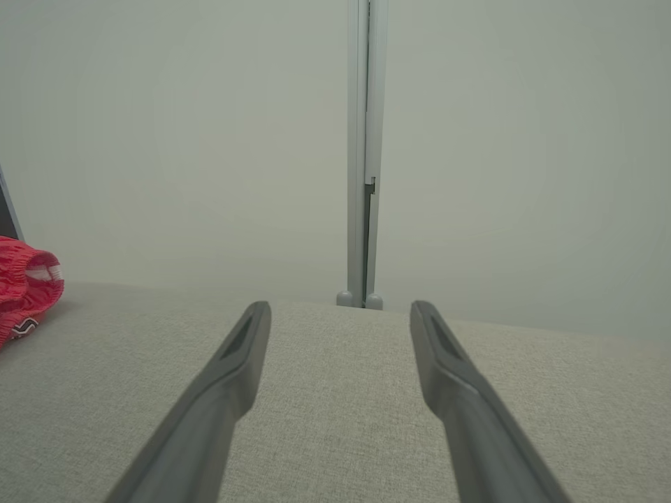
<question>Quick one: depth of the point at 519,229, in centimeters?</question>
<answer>Approx. 67.7 cm</answer>
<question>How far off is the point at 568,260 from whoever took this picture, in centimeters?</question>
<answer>Approx. 66.9 cm</answer>
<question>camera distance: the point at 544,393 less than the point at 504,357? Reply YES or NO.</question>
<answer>YES</answer>
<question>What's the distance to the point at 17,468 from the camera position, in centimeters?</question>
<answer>Approx. 21.6 cm</answer>
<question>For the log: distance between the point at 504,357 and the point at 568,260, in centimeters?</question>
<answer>Approx. 43.7 cm</answer>
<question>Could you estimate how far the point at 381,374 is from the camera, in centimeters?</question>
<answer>Approx. 31.0 cm</answer>
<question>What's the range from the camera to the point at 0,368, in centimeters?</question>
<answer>Approx. 31.9 cm</answer>
